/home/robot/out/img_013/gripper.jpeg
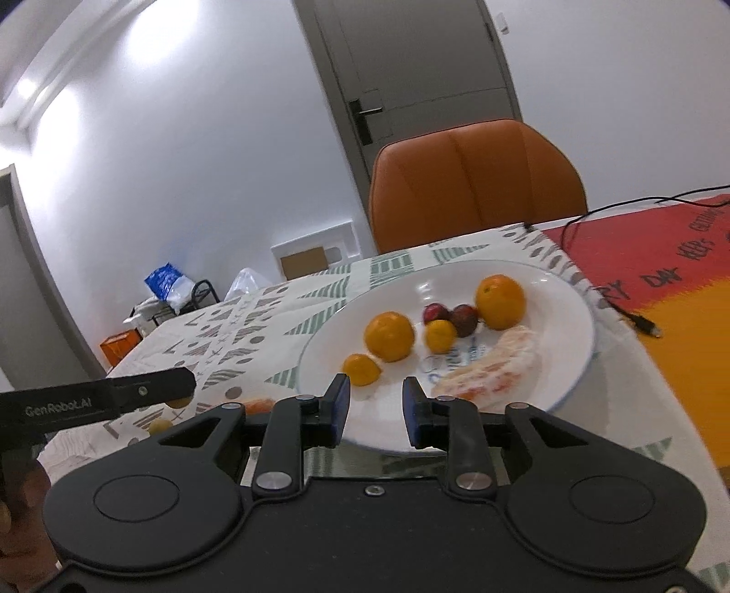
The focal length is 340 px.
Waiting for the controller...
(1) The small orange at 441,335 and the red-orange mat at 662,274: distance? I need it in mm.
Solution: roughly 247 millimetres
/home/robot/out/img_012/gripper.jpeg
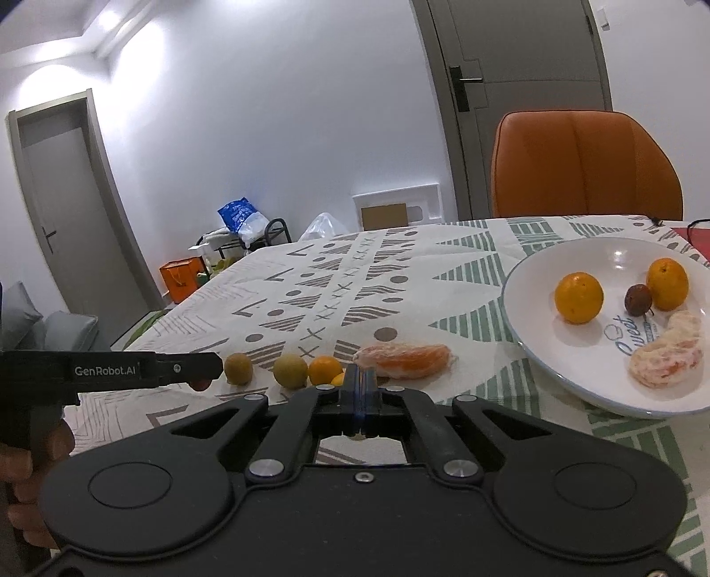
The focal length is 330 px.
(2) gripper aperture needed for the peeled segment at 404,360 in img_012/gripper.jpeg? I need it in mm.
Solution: roughly 25 millimetres
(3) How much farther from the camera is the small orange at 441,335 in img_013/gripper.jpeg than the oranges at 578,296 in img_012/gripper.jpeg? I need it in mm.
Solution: 48 millimetres
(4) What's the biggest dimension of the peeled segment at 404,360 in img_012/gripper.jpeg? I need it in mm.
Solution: roughly 69 millimetres
